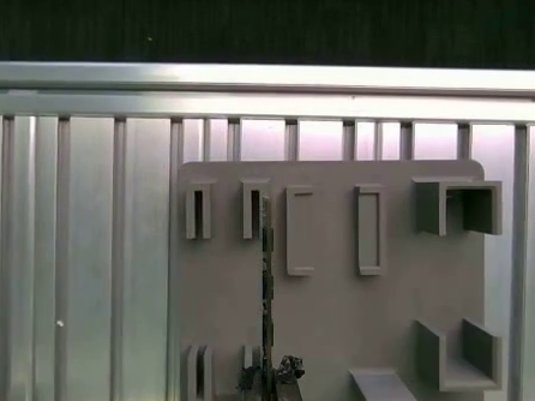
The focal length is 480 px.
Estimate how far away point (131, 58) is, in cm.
114.4
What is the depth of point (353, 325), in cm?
32.1
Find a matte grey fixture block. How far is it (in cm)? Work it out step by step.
Position in the image: (361, 277)
Endpoints: (175, 304), (484, 304)
Apparent span = 484 − 175 = 309 px
Physical span ≈ 20.9 cm
Distance = focal length × physical span ÷ apparent span = 480 × 20.9 ÷ 309 = 32.5 cm
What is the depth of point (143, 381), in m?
0.331
